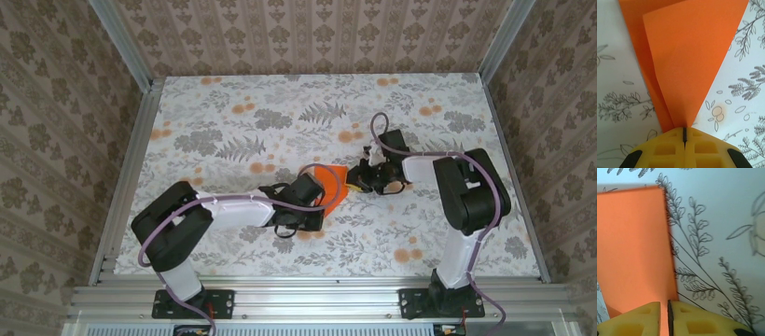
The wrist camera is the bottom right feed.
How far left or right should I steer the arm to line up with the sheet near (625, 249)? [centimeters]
left 2.2 cm
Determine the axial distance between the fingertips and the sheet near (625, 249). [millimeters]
20 mm
